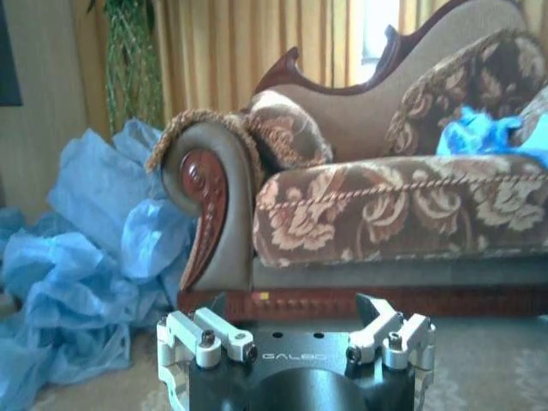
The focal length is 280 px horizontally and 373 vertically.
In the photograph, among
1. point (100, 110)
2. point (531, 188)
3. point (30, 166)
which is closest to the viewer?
point (531, 188)

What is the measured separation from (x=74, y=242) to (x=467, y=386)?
127.3 cm

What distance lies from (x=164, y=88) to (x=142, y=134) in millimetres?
1029

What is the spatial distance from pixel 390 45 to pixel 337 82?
57.4 centimetres

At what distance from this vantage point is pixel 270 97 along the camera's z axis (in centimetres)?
118.8

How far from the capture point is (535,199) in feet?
2.603

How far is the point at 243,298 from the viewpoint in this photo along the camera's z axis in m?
0.953

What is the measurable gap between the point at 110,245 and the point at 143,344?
32.2 cm

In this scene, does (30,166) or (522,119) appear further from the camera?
(30,166)

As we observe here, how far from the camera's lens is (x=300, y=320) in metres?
1.013

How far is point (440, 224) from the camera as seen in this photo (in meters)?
0.811

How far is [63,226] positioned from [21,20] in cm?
130.0

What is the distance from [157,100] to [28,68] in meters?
0.825

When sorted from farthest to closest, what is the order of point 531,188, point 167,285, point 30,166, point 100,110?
point 100,110, point 30,166, point 167,285, point 531,188

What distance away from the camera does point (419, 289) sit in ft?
3.035

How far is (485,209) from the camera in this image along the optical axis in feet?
2.630

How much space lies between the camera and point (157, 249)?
0.989 m

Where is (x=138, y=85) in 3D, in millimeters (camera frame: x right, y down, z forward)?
(-1133, -745, 2250)

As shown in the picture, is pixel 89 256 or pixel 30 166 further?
pixel 30 166

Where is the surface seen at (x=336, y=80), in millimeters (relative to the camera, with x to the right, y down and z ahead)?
(469, -760, 2208)

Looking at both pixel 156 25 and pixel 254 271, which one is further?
pixel 156 25

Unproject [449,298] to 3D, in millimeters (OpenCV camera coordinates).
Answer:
(570, 226, 916)

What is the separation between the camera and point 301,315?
95.1 cm
